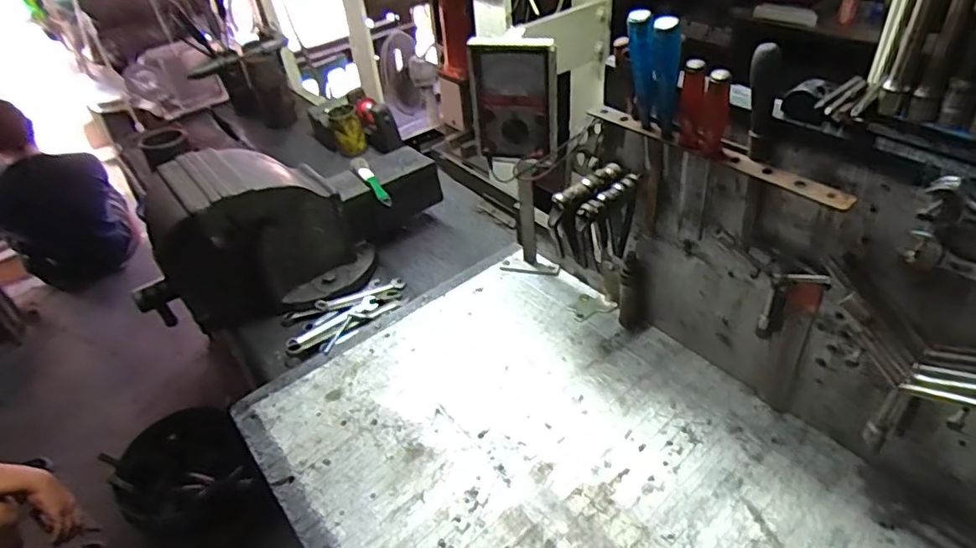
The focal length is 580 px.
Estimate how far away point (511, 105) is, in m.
0.814
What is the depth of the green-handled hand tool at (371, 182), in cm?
110.6
